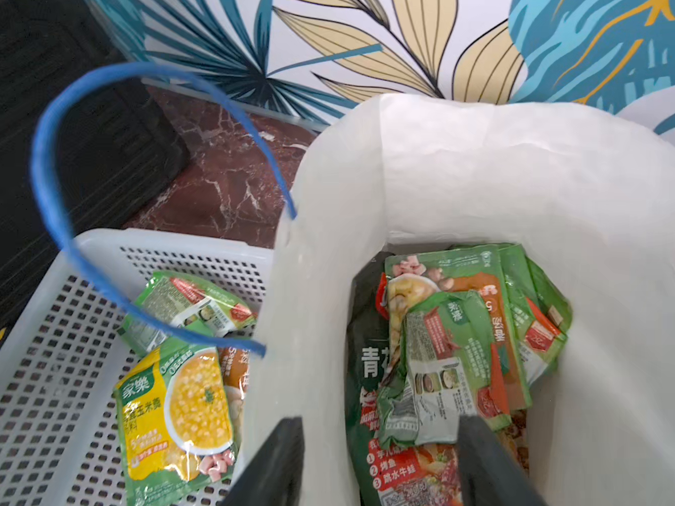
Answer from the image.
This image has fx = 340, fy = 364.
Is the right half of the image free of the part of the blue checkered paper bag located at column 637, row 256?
No
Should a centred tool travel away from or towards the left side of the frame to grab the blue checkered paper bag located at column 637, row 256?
Away from
